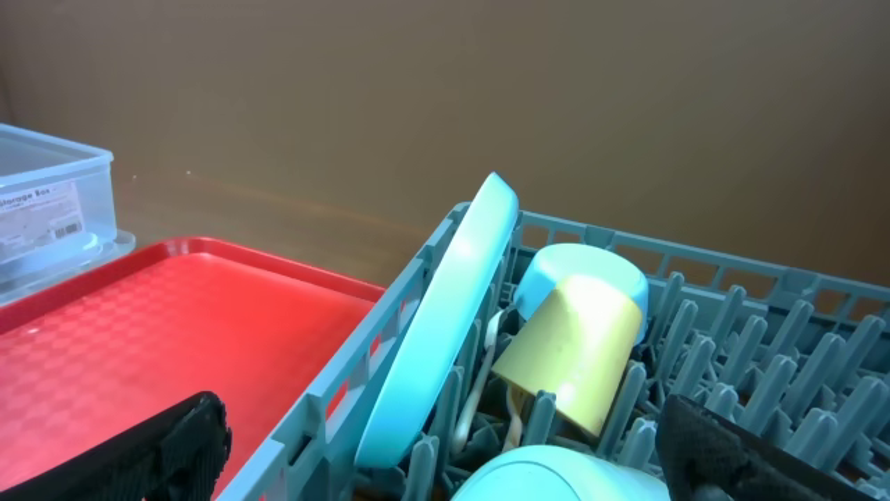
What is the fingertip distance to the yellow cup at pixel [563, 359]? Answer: ~18.2 centimeters
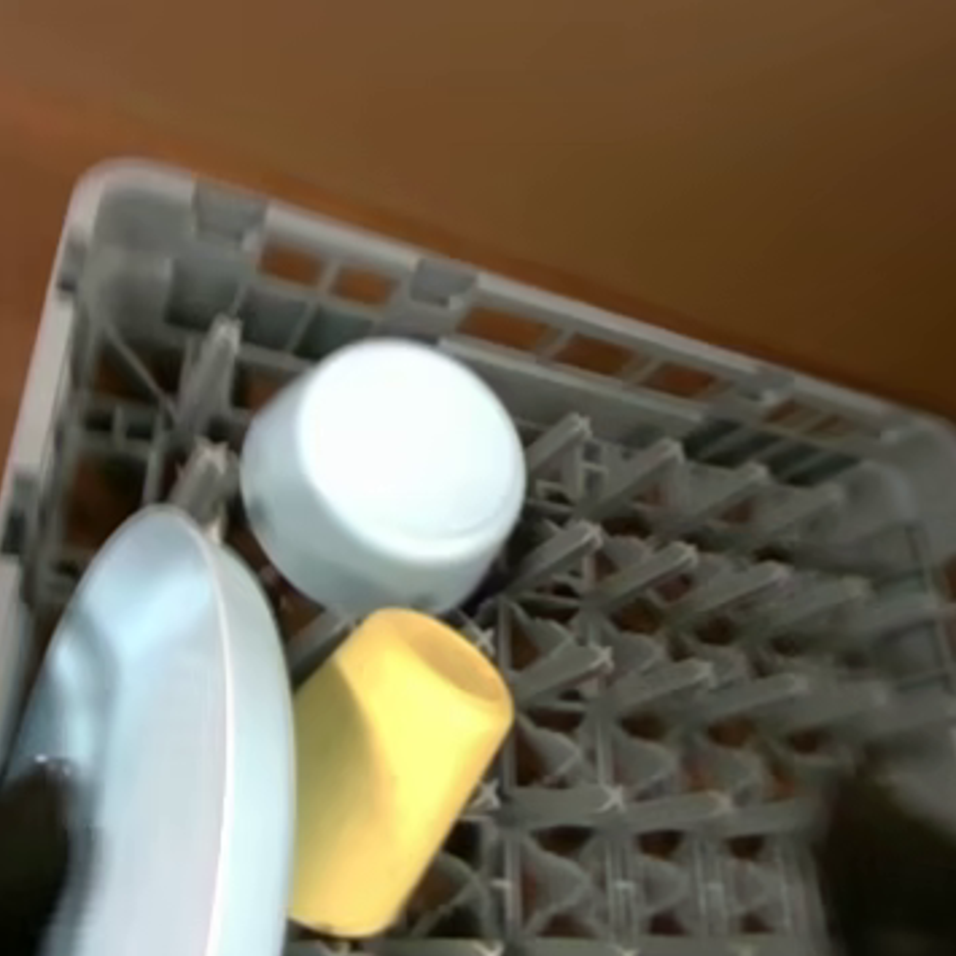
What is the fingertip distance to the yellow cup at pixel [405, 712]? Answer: ~16.7 centimeters
